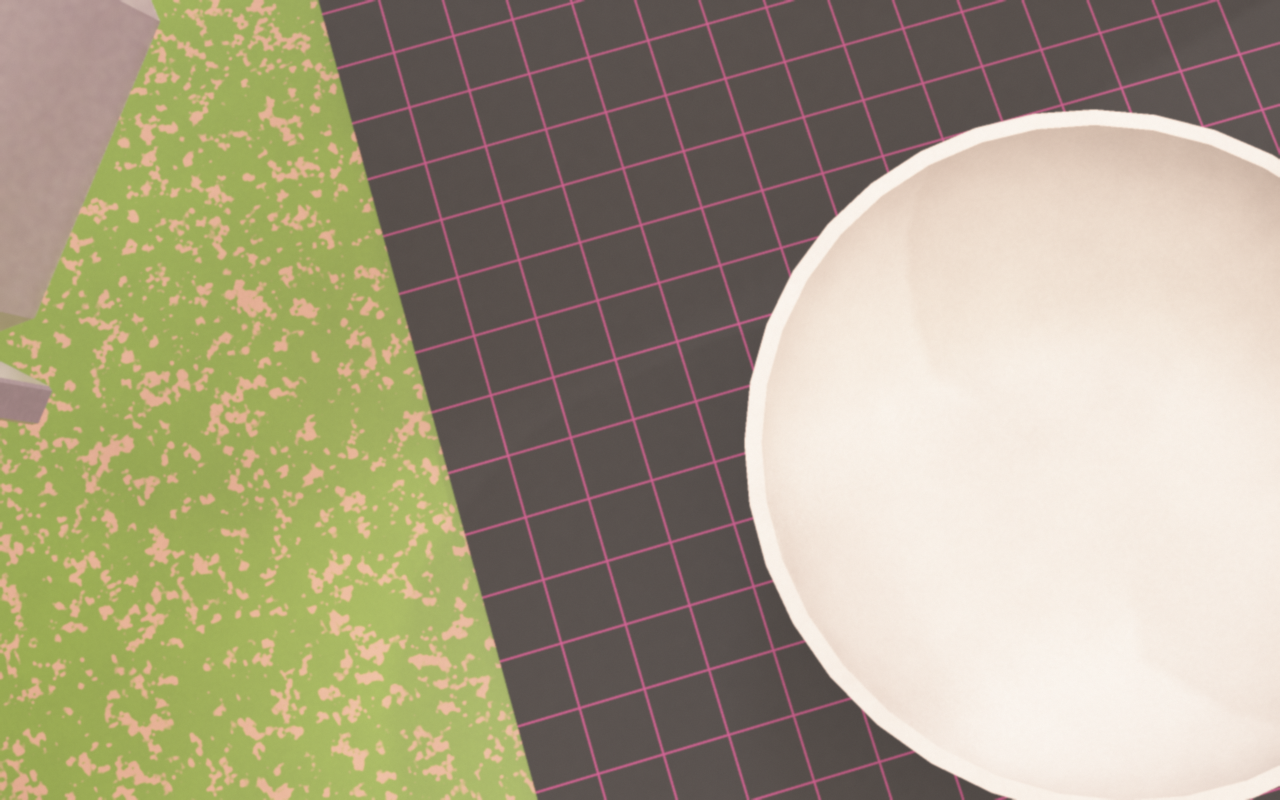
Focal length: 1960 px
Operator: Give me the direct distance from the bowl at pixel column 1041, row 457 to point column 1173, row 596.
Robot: 3.7 centimeters.
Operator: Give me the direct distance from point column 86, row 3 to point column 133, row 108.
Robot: 13.5 centimeters.
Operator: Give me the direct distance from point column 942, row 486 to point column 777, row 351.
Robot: 5.0 centimeters.
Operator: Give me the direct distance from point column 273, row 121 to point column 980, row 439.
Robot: 16.1 centimeters.
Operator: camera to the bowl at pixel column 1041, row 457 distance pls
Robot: 38.6 centimeters.
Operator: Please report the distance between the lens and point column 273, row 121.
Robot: 41.3 centimeters.
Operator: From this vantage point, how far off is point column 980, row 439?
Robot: 38.7 centimeters.
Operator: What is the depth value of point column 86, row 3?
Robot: 28.3 centimeters.
